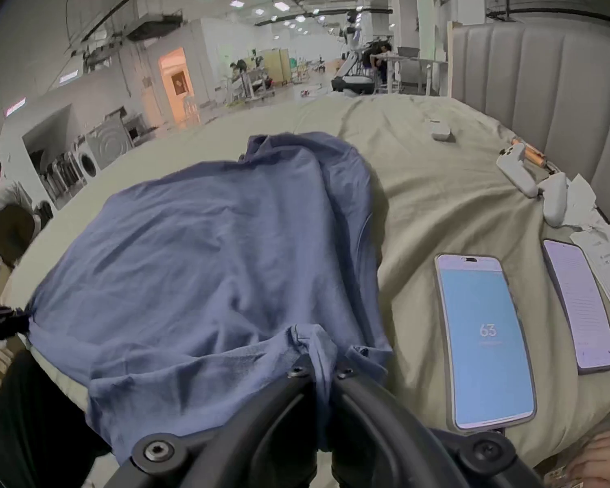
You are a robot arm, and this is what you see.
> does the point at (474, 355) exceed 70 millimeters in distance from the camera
yes
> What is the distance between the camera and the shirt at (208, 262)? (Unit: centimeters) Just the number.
24.1
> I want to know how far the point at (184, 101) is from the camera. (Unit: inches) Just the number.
209.8
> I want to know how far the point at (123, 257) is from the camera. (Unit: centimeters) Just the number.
27.8
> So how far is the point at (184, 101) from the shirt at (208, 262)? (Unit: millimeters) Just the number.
7384
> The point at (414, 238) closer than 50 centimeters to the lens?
yes
